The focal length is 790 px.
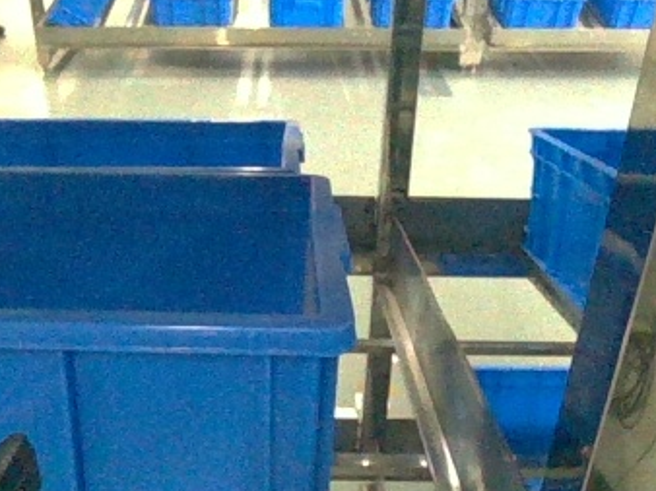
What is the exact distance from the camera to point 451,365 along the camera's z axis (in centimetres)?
68.4

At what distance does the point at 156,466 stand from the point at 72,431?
4.6cm

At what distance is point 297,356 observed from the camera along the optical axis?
37.8 centimetres

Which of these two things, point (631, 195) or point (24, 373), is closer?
point (631, 195)

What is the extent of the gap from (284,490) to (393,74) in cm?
66.1

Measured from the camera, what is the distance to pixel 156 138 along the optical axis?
3.297 ft

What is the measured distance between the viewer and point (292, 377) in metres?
0.382

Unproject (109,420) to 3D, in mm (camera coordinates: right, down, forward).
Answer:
(-109, 88, 388)

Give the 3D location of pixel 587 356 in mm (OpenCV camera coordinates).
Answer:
(99, 43, 302)

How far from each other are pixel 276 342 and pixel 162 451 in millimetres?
91

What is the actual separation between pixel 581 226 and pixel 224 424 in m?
0.605

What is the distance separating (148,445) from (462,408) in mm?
304

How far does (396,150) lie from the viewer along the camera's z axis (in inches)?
40.00

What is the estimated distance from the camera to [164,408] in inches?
15.20

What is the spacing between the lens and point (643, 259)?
264 mm

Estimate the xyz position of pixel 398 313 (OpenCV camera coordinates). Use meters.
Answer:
(0.081, 0.079, 0.905)

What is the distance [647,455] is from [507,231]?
812 mm

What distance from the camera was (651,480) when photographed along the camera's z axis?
1.022 ft

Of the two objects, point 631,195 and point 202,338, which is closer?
point 631,195

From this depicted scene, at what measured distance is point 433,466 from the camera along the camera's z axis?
0.664 m
